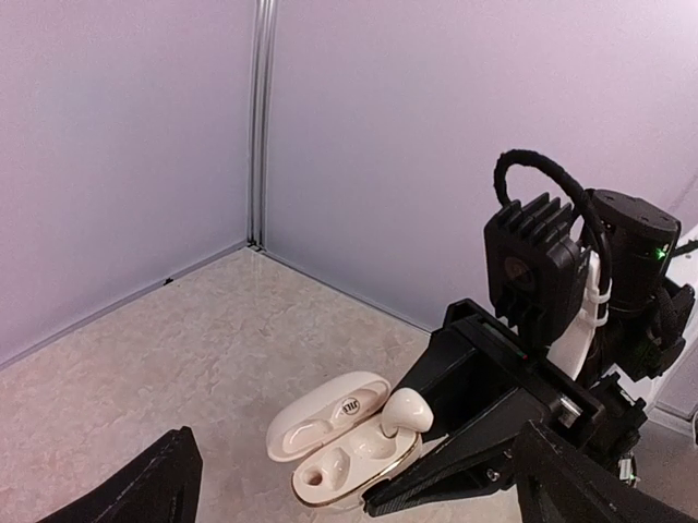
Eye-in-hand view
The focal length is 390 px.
Input: From where this photo was taken, how far away is the case at x=327, y=463? Use inches. Round it.
Output: 5 inches
Input: Estimate how far from the lens the surface at x=319, y=106 is. Use inches. Round it.
Output: 27 inches
Input: Please compare the surface at x=533, y=500 and the surface at x=653, y=172 and say which is nearer to the camera.
Output: the surface at x=533, y=500
